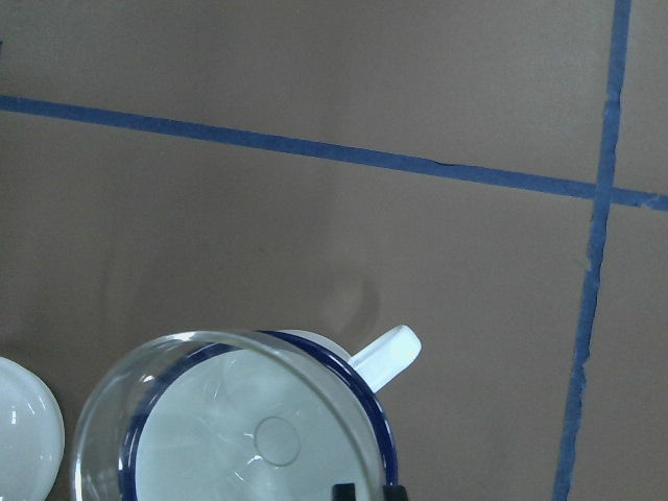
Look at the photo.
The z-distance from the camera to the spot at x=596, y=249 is 11.4 inches.
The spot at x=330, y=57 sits 12.0 inches from the camera.
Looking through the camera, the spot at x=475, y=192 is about 11.6 inches away.
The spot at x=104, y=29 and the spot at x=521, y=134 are 10.8 inches apart.
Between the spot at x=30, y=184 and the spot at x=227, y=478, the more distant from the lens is the spot at x=30, y=184.
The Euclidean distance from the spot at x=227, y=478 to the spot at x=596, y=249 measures 9.4 inches.
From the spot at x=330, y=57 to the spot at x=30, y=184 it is 8.2 inches.
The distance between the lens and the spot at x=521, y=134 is 11.6 inches.
